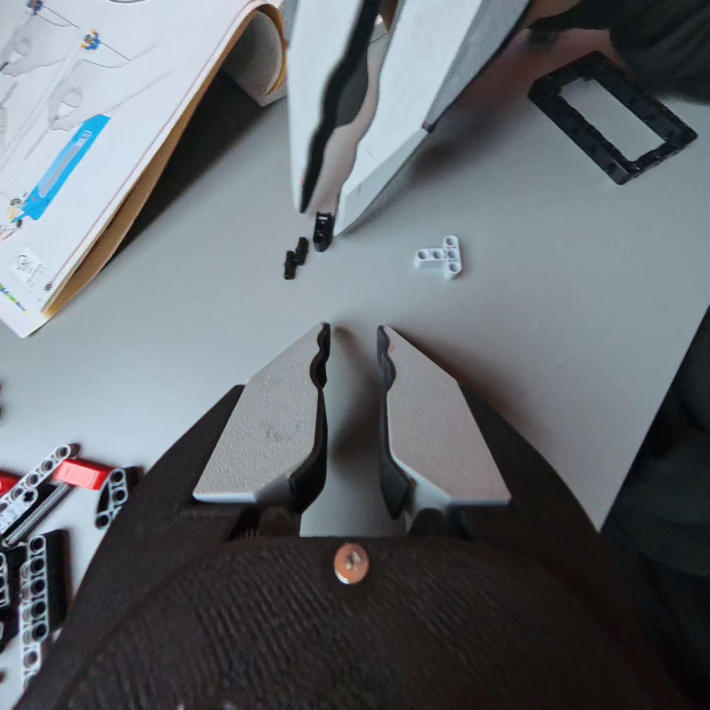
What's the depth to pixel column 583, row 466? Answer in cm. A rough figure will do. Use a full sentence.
The camera is separated from pixel column 583, row 466 by 14 centimeters.
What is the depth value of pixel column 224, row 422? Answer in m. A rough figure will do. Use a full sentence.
In camera coordinates, pixel column 224, row 422 has a depth of 0.08 meters.
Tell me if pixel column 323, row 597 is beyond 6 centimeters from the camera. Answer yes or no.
No.
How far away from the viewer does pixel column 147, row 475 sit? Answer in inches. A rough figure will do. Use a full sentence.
Along the camera's viewing axis, pixel column 147, row 475 is 3 inches out.
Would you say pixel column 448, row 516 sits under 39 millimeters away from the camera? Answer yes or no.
No.
